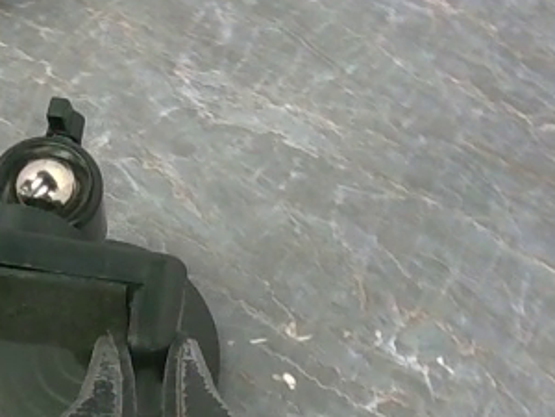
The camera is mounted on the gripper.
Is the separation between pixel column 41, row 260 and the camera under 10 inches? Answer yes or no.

Yes.

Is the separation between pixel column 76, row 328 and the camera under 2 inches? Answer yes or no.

No.

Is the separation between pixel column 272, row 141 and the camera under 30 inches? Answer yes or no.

Yes.

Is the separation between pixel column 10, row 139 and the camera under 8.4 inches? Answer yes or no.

No.

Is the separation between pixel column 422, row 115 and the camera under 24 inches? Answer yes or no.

Yes.

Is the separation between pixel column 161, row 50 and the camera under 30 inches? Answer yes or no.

Yes.

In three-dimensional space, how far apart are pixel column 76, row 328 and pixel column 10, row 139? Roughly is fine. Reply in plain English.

Around 10 inches, point to point.

